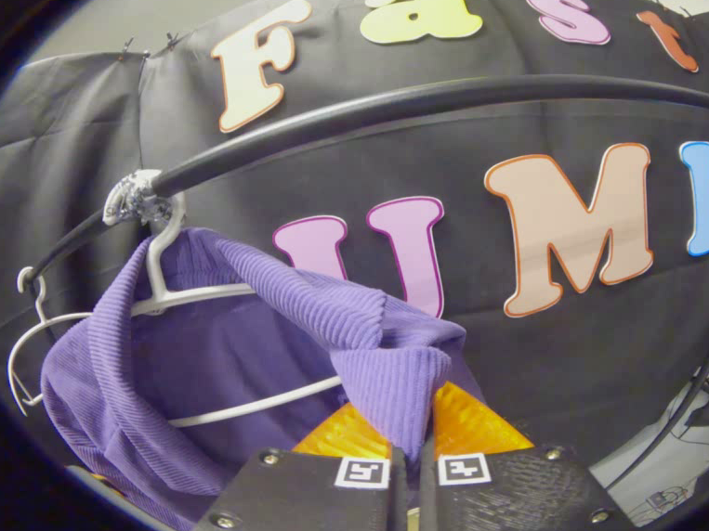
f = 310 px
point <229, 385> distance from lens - 17 centimeters
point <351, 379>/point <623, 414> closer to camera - point <351, 379>
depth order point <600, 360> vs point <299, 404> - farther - point <600, 360>
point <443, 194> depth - 44 centimeters
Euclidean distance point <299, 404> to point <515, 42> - 69 centimeters
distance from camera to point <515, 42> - 34 centimeters
